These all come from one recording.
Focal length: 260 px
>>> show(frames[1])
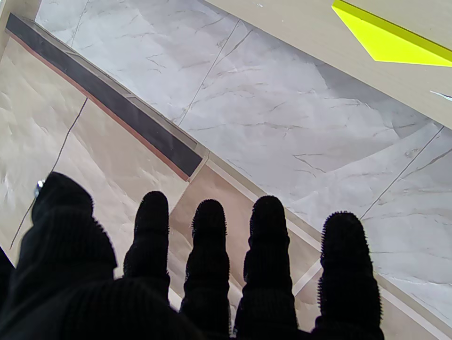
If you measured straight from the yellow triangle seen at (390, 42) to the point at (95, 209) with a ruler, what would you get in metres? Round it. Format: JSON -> {"value_m": 0.75}
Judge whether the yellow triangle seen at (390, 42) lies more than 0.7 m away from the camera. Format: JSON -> {"value": false}
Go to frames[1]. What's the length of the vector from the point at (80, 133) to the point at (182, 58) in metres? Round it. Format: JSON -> {"value_m": 0.39}
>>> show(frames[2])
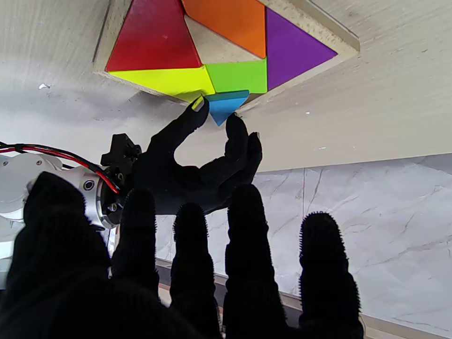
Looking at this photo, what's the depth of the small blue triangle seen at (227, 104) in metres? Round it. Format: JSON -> {"value_m": 0.27}
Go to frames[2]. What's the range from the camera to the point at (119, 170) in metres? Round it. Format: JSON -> {"value_m": 0.28}
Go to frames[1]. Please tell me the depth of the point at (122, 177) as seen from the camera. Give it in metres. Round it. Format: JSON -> {"value_m": 0.69}
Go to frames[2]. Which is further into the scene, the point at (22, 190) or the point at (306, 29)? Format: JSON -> {"value": "point at (22, 190)"}
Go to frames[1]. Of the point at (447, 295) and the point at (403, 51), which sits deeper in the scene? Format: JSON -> {"value": "point at (447, 295)"}
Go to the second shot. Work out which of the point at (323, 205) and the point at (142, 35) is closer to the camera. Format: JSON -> {"value": "point at (142, 35)"}
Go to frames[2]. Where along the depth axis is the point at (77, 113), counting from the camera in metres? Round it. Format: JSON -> {"value_m": 0.36}
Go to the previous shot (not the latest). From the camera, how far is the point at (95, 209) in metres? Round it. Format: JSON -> {"value_m": 0.72}
